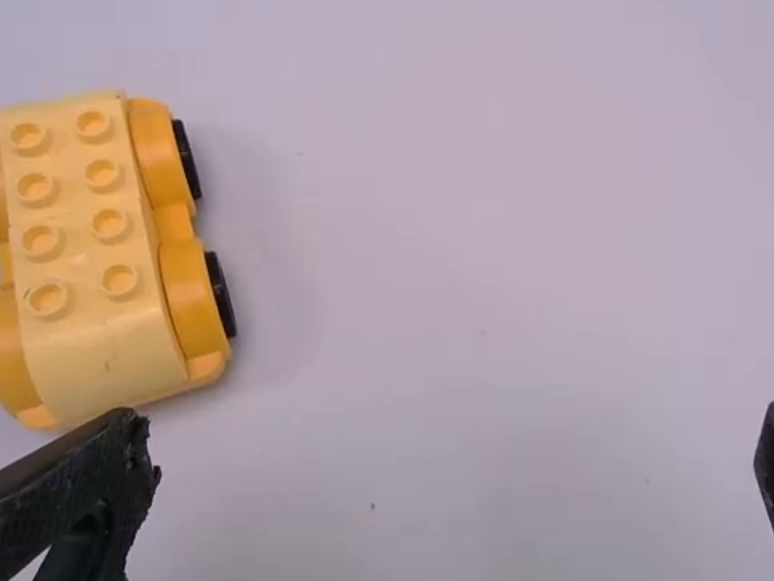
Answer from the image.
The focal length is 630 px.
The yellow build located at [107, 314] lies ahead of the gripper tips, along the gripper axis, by 55mm.
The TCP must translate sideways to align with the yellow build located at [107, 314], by 84mm left.
